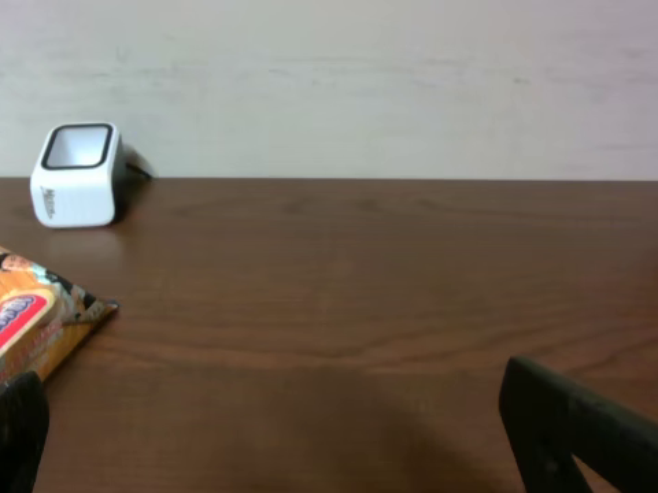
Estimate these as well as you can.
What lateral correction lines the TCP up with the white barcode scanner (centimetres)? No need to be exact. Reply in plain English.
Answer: Around 20 cm left.
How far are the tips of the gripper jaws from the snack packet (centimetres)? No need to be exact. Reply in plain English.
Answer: The fingertips are 25 cm from the snack packet.
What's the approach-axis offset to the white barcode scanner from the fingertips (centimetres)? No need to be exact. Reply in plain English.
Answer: Around 38 cm forward.
